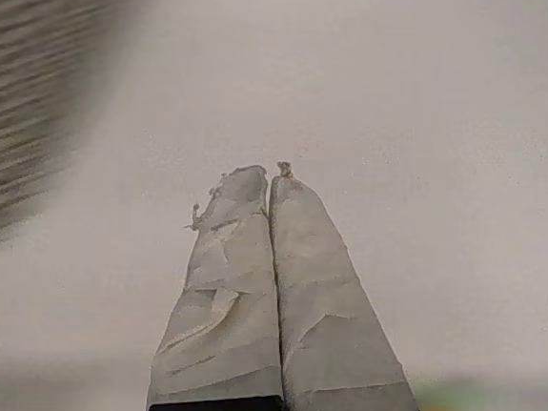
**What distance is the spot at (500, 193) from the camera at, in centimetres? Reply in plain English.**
I'd estimate 45.1 cm.

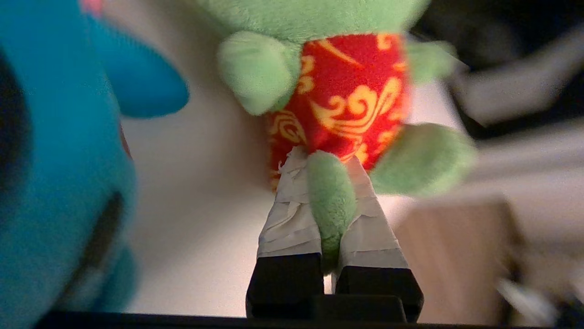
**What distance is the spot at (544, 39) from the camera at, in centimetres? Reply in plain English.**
I'd estimate 31.1 cm.

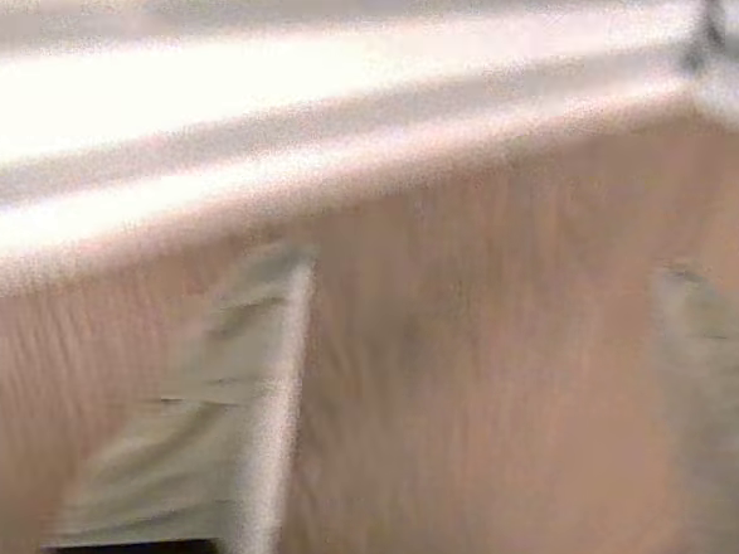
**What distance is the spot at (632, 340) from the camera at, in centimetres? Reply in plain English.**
I'd estimate 75.5 cm.

